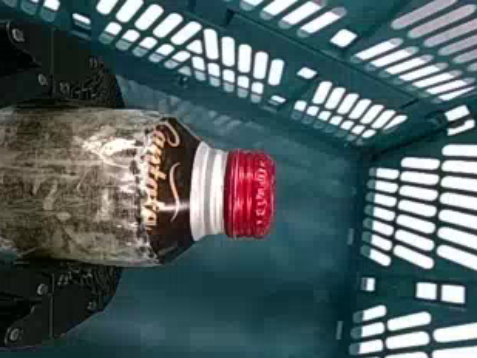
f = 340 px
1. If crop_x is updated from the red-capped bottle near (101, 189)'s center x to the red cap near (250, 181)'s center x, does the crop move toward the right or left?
right
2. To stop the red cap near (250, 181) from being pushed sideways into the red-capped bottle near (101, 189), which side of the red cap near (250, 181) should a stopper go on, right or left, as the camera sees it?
left
